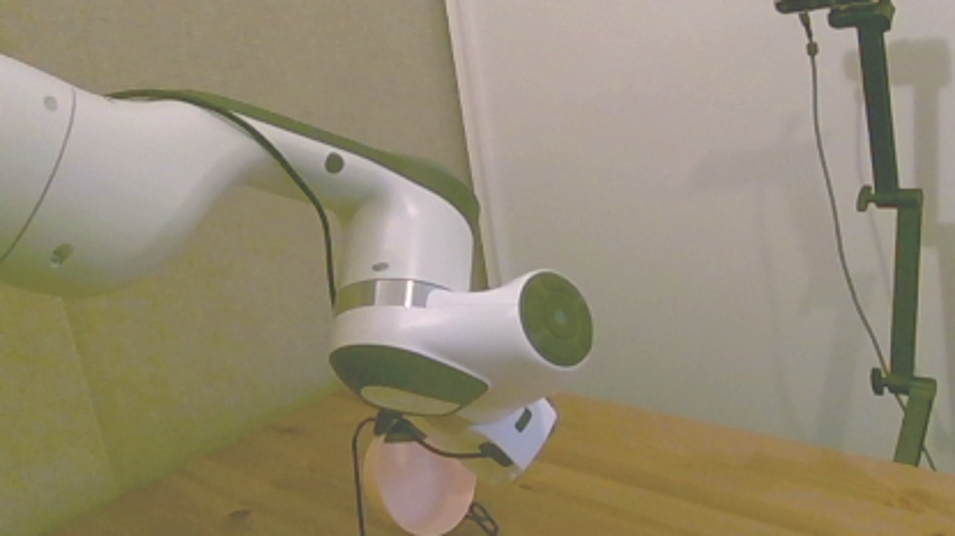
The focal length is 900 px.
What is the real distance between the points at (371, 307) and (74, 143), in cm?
21.5
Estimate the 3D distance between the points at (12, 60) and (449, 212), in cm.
28.6
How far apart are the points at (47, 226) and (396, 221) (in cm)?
23.6
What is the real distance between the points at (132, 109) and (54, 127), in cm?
5.6
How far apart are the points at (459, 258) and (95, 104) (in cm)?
25.6
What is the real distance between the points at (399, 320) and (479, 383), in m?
0.073
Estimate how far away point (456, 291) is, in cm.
62.6
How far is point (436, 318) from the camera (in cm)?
59.8
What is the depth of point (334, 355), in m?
0.604
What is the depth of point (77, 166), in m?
0.437
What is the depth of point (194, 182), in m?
0.493
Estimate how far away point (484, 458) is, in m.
0.786
